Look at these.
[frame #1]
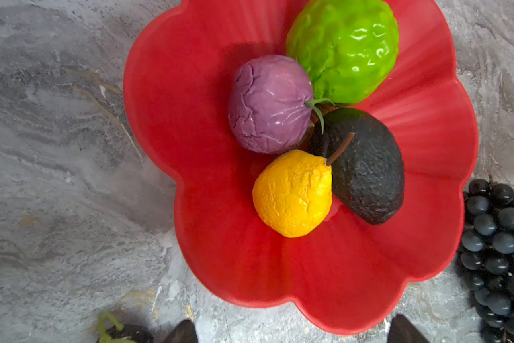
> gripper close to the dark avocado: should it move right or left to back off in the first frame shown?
left
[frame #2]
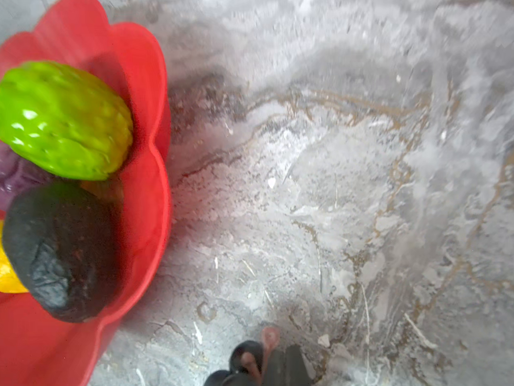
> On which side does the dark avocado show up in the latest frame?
left
